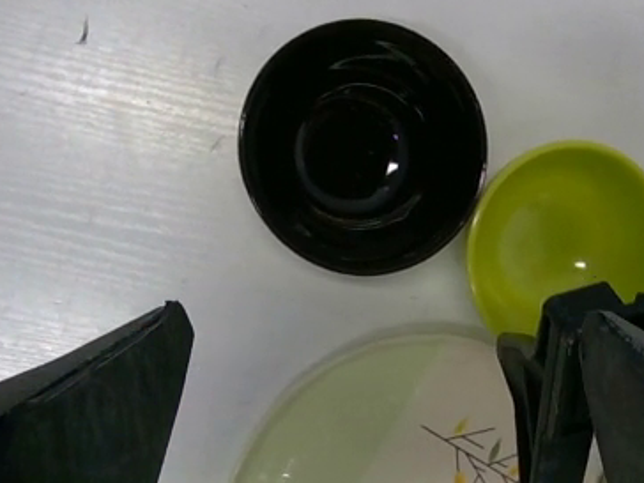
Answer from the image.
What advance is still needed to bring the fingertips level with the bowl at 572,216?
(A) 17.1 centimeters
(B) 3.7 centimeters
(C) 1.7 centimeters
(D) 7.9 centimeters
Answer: A
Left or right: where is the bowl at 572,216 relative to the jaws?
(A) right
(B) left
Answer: A
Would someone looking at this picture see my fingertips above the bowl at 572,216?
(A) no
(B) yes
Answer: A
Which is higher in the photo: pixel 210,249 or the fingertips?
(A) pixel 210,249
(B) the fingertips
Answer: A
